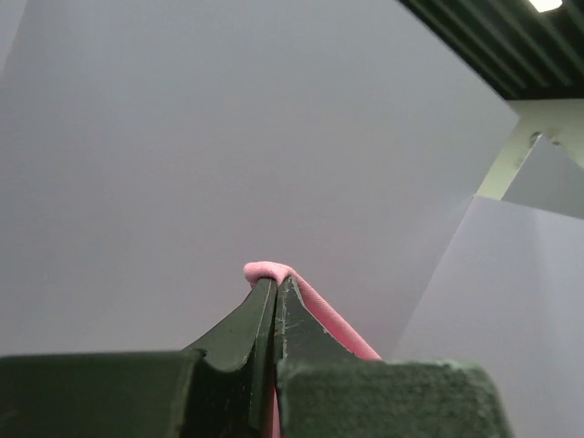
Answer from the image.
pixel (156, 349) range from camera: 84 cm
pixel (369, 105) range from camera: 83 cm
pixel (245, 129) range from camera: 73 cm
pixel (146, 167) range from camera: 69 cm
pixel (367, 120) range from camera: 84 cm
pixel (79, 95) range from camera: 60 cm
